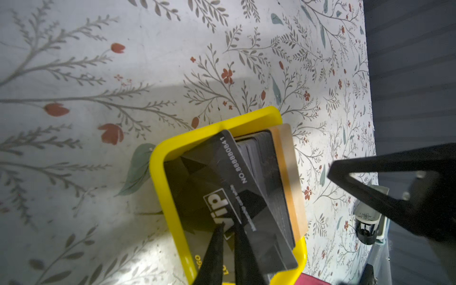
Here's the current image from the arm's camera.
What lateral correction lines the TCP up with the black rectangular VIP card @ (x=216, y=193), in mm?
6 to the left
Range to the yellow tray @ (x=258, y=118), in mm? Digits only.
107
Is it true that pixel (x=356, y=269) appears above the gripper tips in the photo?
no
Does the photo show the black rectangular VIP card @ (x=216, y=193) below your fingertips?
no
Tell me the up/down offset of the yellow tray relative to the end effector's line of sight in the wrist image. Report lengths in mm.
53 up
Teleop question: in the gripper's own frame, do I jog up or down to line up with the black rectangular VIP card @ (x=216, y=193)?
up
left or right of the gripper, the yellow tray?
right
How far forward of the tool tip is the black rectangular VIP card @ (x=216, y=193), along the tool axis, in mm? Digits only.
8
